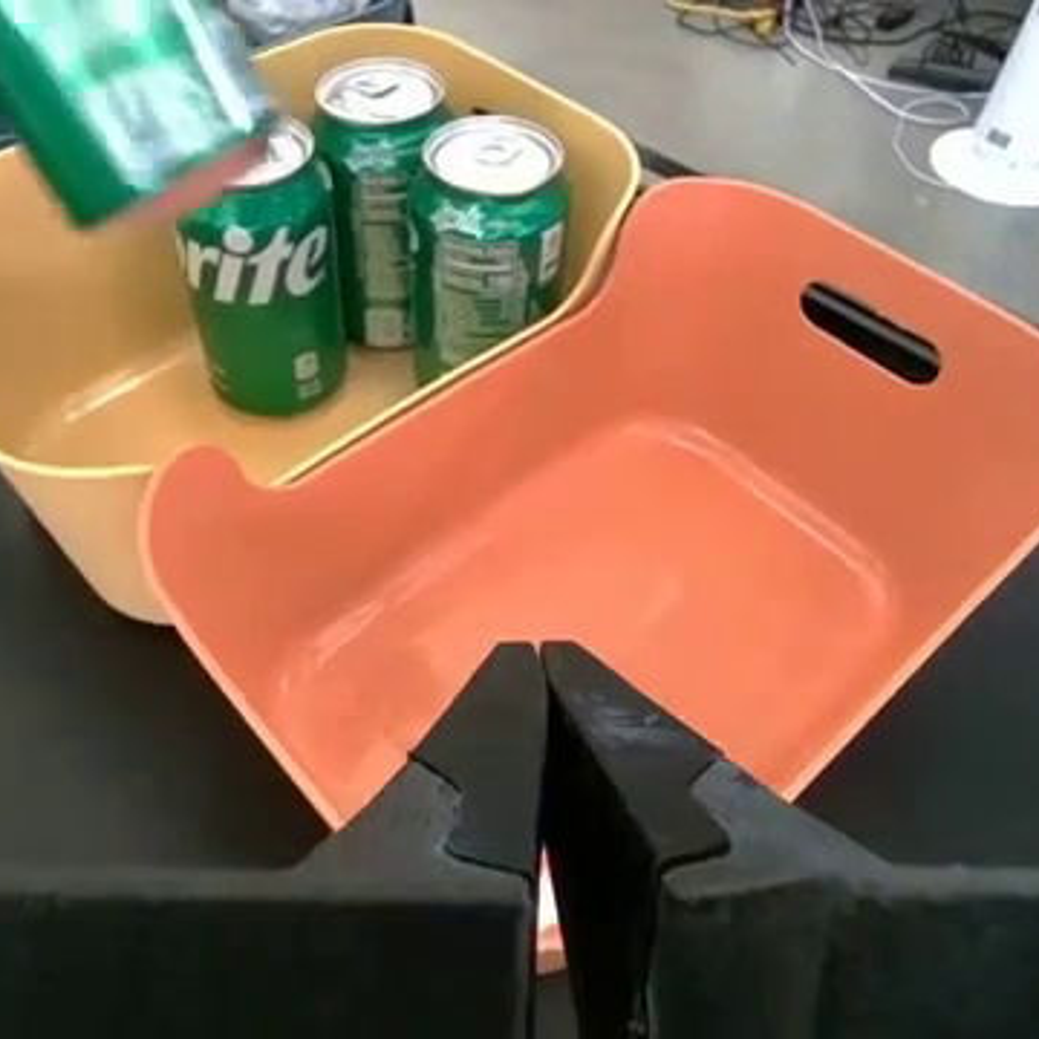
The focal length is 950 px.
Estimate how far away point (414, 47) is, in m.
0.438
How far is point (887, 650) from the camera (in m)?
0.355
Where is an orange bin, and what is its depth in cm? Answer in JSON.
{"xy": [682, 494], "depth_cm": 41.0}
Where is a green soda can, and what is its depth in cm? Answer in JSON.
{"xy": [119, 76], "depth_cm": 24.5}
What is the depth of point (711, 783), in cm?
7.1
